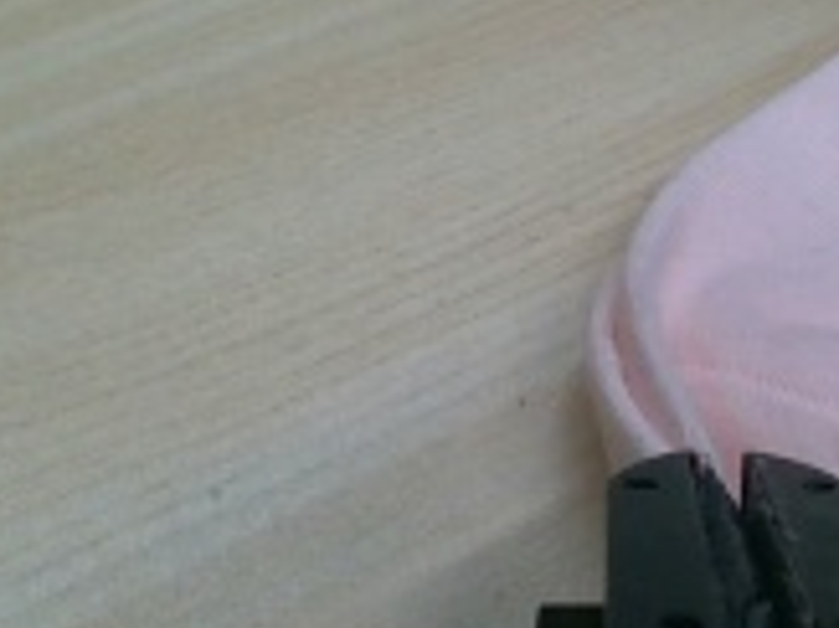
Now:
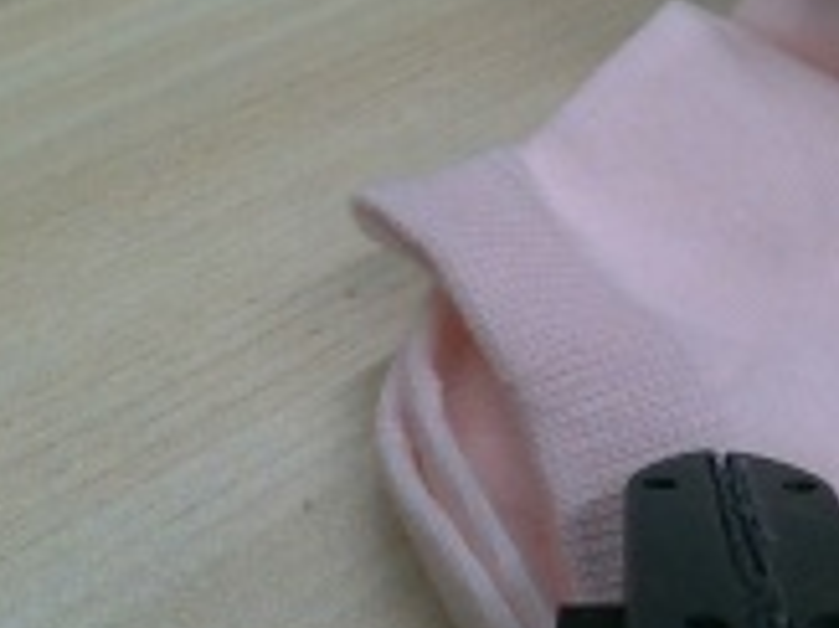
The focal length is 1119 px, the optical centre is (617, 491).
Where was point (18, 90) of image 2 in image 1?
out of view
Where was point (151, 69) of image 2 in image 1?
out of view
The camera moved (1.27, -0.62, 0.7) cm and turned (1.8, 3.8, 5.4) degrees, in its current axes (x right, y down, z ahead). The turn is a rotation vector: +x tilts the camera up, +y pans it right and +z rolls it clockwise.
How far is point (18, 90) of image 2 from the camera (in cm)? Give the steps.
Same point in image 1: out of view, so can't triangulate
Depth ≈ 13.4 cm
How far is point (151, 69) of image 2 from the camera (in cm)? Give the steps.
Same point in image 1: out of view, so can't triangulate
Depth ≈ 14.1 cm
